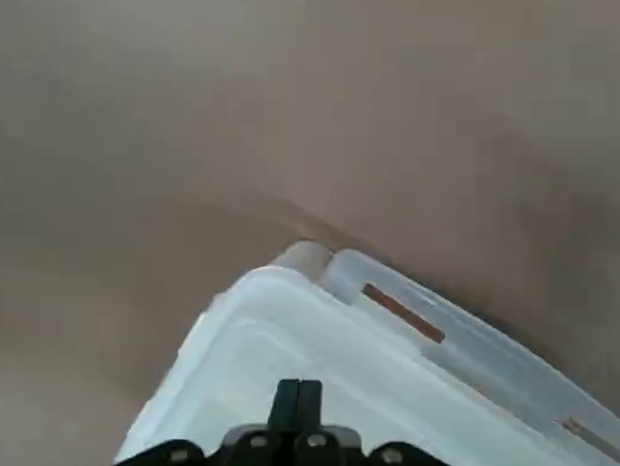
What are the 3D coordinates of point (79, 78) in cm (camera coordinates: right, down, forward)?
(-14.1, -9.5, 28.9)

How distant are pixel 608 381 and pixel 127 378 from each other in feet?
1.060

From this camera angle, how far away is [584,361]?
11.00 inches

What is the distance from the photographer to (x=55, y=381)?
0.329 meters

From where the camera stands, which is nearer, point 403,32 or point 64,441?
point 403,32

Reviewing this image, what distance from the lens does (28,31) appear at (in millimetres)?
287

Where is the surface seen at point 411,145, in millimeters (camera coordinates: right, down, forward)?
(60, -51, 271)

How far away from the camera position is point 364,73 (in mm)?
267

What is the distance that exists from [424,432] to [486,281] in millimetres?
147

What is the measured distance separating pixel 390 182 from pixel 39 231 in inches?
9.20

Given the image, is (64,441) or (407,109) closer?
(407,109)

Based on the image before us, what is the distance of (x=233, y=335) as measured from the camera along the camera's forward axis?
16.0cm

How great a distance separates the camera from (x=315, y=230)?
0.287 meters

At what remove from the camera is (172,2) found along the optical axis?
274 millimetres

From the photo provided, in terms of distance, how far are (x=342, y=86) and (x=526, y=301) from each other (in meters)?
0.172

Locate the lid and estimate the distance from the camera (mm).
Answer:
[419, 380], 166 mm

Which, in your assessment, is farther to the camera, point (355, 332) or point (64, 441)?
point (64, 441)

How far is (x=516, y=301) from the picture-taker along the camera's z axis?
27.8 centimetres
